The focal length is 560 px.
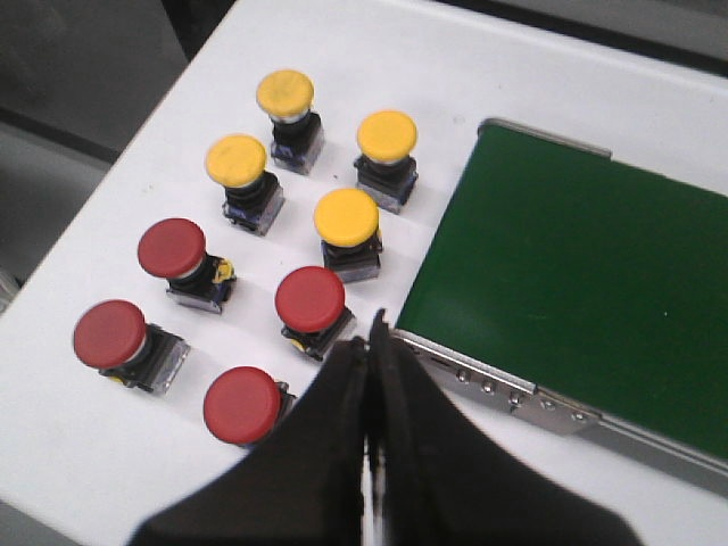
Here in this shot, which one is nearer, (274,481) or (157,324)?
(274,481)

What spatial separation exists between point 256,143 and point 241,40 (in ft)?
0.605

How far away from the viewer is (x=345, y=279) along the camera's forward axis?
1.235 feet

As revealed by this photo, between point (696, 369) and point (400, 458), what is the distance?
26.9 cm

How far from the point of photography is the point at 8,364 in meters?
0.369

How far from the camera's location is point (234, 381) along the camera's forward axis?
28.5cm

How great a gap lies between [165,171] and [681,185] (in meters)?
0.357

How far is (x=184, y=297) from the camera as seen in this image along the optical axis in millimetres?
362

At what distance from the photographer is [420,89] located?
45.2 centimetres

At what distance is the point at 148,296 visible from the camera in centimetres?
38.7

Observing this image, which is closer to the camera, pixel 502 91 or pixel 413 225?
pixel 413 225

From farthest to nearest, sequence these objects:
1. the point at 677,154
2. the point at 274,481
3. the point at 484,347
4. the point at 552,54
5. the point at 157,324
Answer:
1. the point at 552,54
2. the point at 677,154
3. the point at 157,324
4. the point at 484,347
5. the point at 274,481

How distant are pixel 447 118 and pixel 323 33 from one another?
0.461ft

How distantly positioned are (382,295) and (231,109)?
204 millimetres

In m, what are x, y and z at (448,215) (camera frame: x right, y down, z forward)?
(0.050, -0.019, 0.332)

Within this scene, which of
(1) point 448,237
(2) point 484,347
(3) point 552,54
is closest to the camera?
(2) point 484,347

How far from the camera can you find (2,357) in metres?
0.371

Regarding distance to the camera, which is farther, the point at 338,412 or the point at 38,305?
the point at 38,305

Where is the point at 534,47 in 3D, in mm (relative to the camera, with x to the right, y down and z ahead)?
(140, -167, 466)

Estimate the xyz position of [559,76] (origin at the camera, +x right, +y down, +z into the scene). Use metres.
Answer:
(0.156, -0.138, 0.452)

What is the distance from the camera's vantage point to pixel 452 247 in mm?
321

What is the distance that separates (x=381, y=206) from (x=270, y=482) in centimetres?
34.8

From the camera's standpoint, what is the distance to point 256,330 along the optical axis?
374 millimetres
